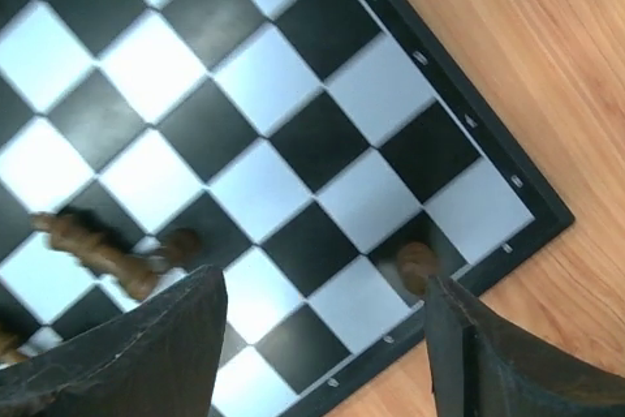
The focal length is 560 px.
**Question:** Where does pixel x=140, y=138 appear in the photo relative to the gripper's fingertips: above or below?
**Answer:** above

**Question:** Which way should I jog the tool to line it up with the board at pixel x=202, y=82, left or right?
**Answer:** left

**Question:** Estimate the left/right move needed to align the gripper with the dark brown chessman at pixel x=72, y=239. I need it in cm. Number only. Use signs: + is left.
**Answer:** 10.2

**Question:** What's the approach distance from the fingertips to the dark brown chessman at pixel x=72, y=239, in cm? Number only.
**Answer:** 5.1

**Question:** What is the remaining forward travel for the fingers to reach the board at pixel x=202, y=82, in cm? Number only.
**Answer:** 10.0

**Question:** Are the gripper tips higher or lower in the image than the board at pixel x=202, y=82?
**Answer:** lower

